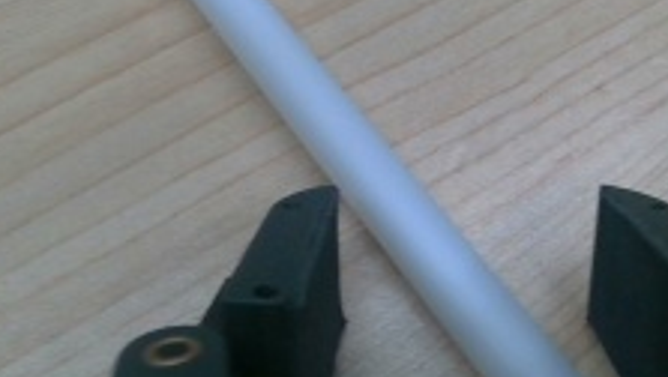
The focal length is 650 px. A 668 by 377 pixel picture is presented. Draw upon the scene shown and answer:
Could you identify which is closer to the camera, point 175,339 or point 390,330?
point 175,339

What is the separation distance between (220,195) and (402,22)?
5.3 centimetres

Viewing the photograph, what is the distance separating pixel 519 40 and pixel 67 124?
9.3 centimetres

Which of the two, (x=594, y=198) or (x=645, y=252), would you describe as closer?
(x=645, y=252)

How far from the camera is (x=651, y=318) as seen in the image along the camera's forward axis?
0.075 meters

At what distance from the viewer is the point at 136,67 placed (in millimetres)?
138

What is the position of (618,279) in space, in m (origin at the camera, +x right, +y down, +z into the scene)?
(0.038, 0.012, 0.084)

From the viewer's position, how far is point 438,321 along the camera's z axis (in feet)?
0.366

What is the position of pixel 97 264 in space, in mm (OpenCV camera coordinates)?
(-42, 14, 121)

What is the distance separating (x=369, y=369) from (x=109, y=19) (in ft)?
0.300

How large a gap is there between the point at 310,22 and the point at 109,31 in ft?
0.137

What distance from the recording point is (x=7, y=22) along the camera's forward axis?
0.474 ft

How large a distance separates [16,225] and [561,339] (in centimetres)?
10.0

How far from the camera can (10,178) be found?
0.129 meters

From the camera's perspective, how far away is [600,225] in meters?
0.089

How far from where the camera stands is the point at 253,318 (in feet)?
0.230

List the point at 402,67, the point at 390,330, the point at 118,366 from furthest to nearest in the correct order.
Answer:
the point at 402,67, the point at 390,330, the point at 118,366

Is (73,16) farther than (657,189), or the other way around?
(73,16)

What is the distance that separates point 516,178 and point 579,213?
1.4 cm

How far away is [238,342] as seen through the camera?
71 mm

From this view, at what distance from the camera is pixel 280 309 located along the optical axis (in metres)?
0.069

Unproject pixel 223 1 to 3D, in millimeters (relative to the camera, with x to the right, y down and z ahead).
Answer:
(-21, -37, 132)

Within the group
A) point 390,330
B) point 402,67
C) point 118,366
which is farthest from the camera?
point 402,67
